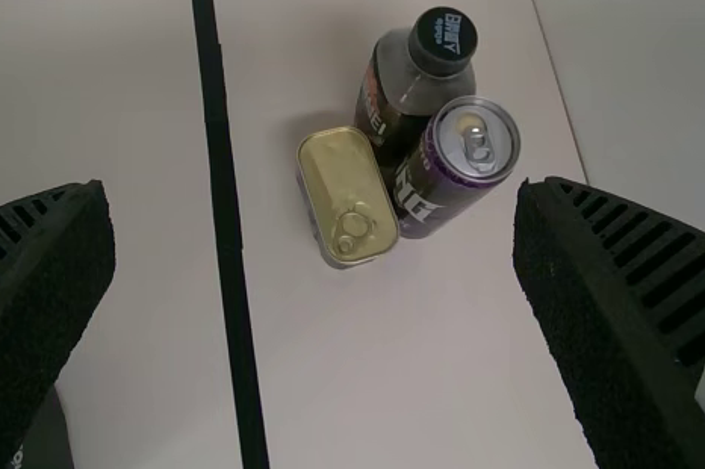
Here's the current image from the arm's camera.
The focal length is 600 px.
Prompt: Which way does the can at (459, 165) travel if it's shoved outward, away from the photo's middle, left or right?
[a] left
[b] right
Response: [b]

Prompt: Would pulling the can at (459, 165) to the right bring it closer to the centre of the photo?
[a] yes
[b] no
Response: [b]

